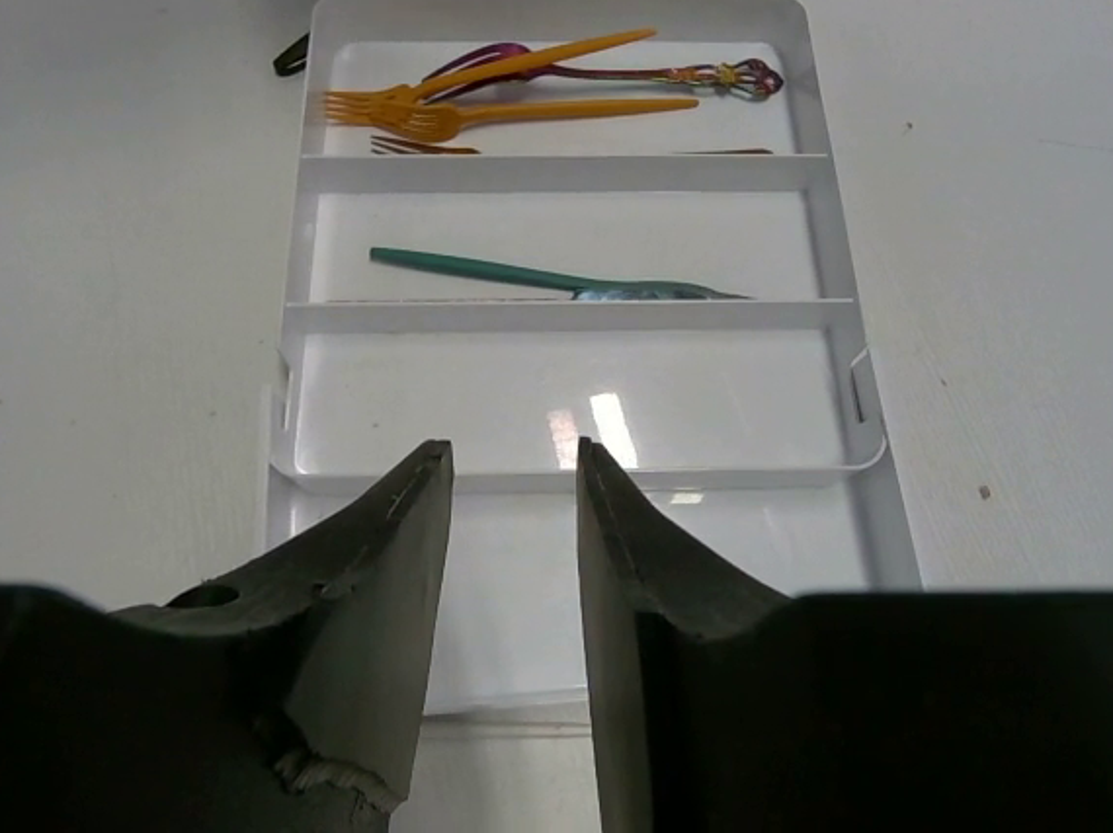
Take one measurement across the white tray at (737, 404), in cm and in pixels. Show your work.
Physical size ~ 27.6 cm
Edge pixels: (283, 377), (849, 263)
Size in pixels = sqrt((849 - 283)**2 + (377 - 263)**2) = 577 px
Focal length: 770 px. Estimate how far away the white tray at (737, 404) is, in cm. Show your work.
Distance = focal length * physical size / size in pixels = 770 * 27.6 / 577 = 36.8 cm
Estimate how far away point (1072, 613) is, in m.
0.034
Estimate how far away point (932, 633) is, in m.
0.034
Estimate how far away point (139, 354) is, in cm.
37.1
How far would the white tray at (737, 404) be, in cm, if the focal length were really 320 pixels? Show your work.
Distance = focal length * physical size / size in pixels = 320 * 27.6 / 577 = 15.3 cm
